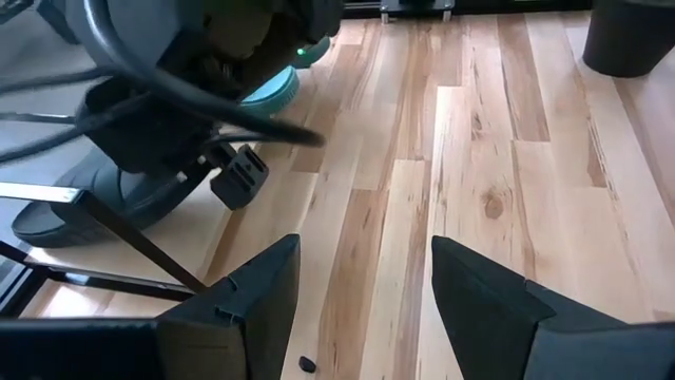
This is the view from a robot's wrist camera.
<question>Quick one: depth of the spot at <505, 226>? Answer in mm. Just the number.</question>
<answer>344</answer>
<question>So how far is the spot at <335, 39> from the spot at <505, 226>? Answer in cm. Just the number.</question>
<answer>44.6</answer>
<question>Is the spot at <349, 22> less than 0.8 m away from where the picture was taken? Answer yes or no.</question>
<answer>yes</answer>
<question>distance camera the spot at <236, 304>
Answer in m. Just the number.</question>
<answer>0.063</answer>
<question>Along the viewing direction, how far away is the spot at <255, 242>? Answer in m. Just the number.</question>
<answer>0.376</answer>
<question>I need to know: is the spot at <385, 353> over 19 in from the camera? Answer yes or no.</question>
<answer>no</answer>
